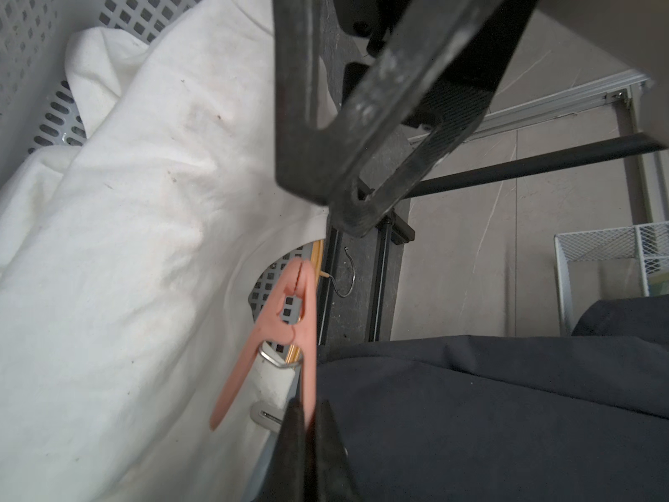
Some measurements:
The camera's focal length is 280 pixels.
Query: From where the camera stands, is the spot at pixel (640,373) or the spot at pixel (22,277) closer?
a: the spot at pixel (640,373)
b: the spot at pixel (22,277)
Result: b
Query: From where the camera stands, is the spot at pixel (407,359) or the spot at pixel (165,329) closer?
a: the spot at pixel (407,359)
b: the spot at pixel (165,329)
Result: b
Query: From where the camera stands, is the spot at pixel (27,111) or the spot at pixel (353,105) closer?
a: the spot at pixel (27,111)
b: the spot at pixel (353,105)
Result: b
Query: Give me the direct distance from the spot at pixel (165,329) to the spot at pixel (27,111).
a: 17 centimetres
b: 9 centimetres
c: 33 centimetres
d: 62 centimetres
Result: a
